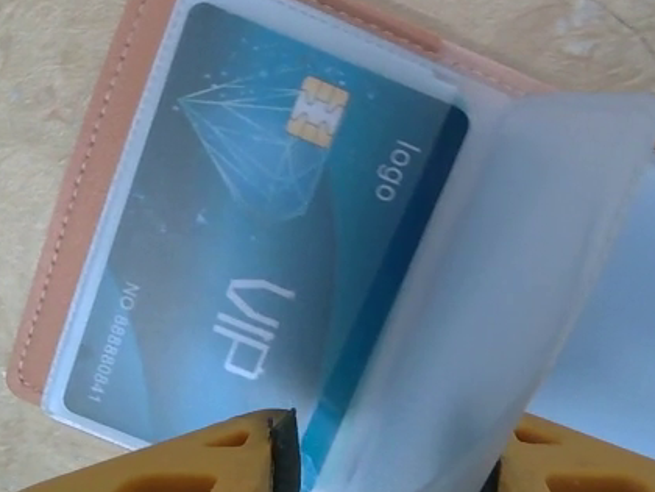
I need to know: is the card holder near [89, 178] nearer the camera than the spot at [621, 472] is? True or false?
False

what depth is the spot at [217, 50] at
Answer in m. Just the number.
0.118

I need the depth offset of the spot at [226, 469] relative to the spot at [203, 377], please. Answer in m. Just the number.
-0.057

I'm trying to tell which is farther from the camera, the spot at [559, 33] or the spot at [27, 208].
spot at [27, 208]

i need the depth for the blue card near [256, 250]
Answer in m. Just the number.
0.124

